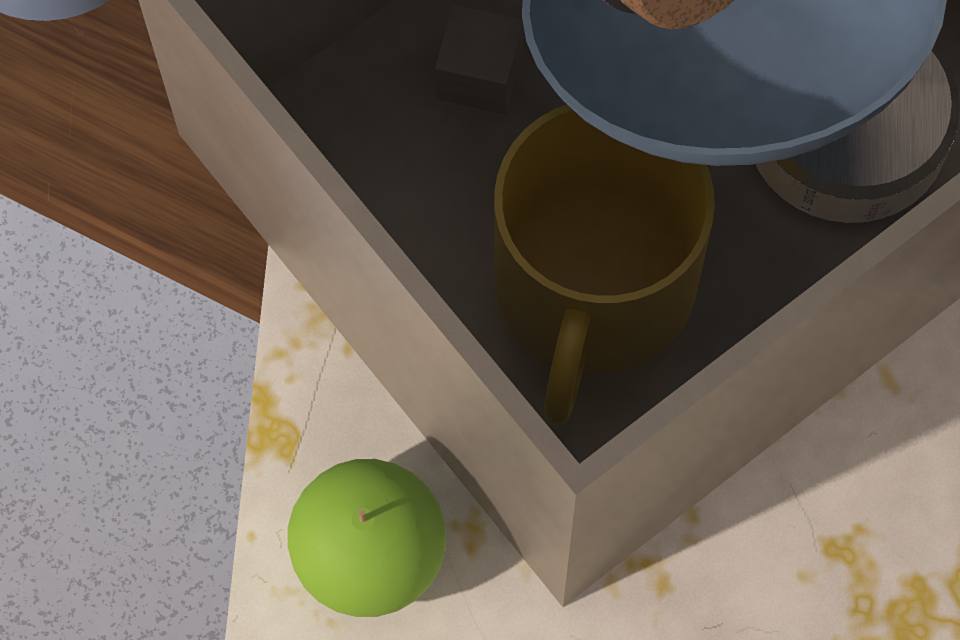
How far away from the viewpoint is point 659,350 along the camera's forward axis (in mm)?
1006

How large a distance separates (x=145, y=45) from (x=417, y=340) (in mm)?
250

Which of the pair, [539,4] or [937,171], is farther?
[937,171]

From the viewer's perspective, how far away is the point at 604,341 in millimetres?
969

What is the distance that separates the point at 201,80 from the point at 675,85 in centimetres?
18.3

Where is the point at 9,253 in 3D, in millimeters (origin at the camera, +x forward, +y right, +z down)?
(2001, -382, -54)

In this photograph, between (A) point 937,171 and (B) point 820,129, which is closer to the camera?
(B) point 820,129

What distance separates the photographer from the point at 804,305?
0.84m

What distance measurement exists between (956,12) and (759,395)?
252 mm

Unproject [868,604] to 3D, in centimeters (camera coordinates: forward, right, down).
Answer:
(97.8, 15.4, 11.3)

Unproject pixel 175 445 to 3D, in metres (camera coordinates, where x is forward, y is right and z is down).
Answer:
(1.946, -0.240, 0.099)

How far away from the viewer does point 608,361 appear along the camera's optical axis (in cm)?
99.3

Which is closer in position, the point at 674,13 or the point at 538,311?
the point at 674,13

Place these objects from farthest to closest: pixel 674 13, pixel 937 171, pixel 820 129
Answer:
pixel 937 171 → pixel 820 129 → pixel 674 13

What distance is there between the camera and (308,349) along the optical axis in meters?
1.01

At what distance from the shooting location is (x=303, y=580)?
0.95m

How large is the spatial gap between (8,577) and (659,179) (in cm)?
104.5

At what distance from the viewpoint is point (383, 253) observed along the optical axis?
846 millimetres

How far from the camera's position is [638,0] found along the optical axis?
846 millimetres

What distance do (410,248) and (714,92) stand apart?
0.500 feet

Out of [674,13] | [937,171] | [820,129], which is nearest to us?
[674,13]

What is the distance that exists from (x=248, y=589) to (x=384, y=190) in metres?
0.18

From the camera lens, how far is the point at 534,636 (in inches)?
38.37
